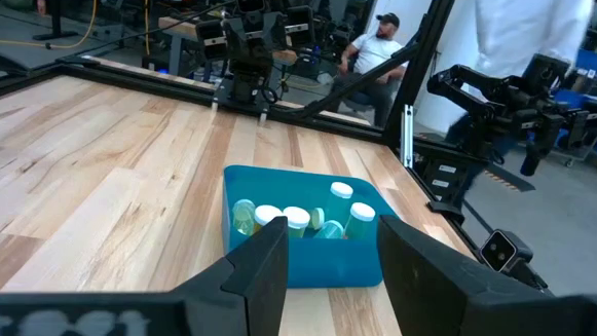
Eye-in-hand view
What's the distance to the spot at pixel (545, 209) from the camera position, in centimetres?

It's 278.0 cm away.

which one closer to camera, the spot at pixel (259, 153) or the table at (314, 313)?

The table at (314, 313) is closest.

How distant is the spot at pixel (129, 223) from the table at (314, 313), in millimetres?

approx 216 mm

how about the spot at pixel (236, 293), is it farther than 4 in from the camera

no

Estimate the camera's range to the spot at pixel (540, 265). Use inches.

Approximately 77.2 in.

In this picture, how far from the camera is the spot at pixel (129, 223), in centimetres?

Depth: 35.8 cm.

